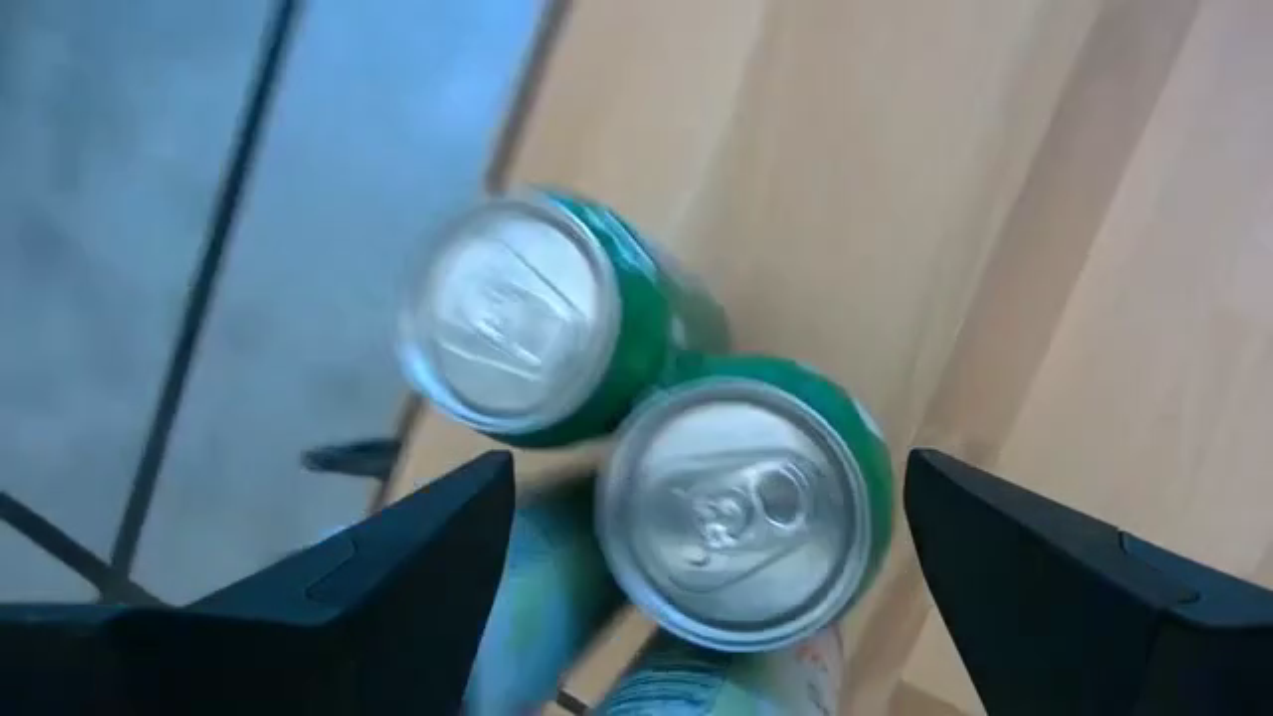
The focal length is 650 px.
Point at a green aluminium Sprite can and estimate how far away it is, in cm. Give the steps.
Pixel: (549, 317)
Edge pixels: (430, 398), (649, 243)
Span in pixels = √((649 − 430)² + (398 − 243)²) = 268 px
Real span ≈ 6.5 cm
Distance = focal length × real span ÷ span in pixels = 650 × 6.5 ÷ 268 = 15.8 cm
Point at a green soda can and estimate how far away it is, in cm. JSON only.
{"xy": [559, 597], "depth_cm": 13.7}
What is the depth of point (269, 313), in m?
1.522
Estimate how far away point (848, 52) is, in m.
0.247
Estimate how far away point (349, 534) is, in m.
0.074
